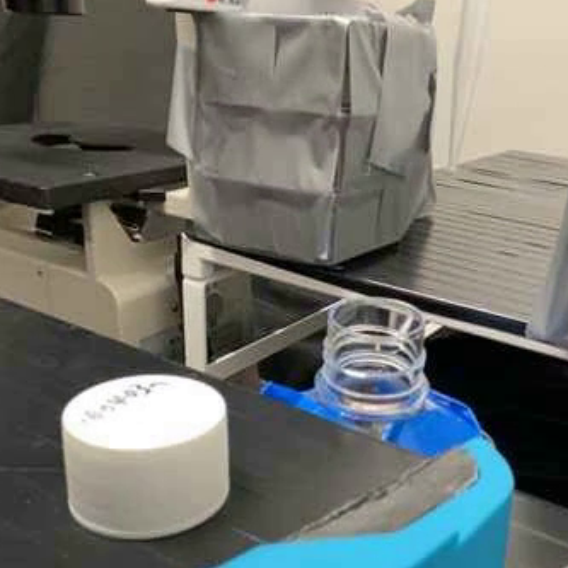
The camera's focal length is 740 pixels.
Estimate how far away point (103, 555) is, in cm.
17.4
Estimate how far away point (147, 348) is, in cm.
45.7
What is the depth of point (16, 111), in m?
0.94
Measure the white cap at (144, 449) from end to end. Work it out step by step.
Actual span: about 4.2 cm
Opposite edges: (144, 376), (144, 538)
Apparent span = 538 - 376 = 162 px
